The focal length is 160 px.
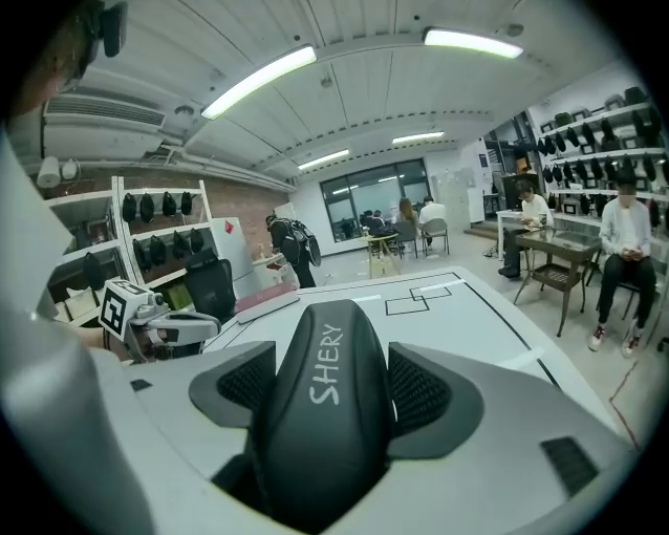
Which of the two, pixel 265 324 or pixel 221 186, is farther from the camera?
pixel 221 186

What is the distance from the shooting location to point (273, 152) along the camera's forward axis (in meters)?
2.873

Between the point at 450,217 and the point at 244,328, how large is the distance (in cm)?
550.0

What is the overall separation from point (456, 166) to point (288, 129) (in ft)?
16.411

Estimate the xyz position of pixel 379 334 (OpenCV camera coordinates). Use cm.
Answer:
(8.9, 13.4, 29.8)

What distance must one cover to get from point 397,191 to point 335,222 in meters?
2.302

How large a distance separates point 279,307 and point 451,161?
613.6 centimetres

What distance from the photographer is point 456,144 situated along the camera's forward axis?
348.6 cm

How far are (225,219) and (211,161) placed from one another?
112.5cm

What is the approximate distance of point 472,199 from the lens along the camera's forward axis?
3.736 m

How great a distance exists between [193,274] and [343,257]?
13.073 feet

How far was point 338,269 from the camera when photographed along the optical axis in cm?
381.9

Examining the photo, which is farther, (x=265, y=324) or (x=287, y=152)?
(x=287, y=152)

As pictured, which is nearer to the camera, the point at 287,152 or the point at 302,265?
the point at 302,265

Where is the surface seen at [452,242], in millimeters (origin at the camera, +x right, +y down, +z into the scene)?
(2981, -617, 3448)

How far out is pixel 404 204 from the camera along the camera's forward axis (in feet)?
8.840

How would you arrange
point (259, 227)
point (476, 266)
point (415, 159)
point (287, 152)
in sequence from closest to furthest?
point (476, 266)
point (287, 152)
point (259, 227)
point (415, 159)

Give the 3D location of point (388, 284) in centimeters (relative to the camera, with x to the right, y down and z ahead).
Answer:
(17.3, 5.6, 49.2)

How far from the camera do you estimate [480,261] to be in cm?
211.5

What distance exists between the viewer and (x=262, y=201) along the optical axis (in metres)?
3.743

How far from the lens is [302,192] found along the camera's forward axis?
5.053 meters

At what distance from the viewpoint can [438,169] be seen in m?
3.944

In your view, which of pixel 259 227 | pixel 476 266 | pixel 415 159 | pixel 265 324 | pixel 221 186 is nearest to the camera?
pixel 265 324
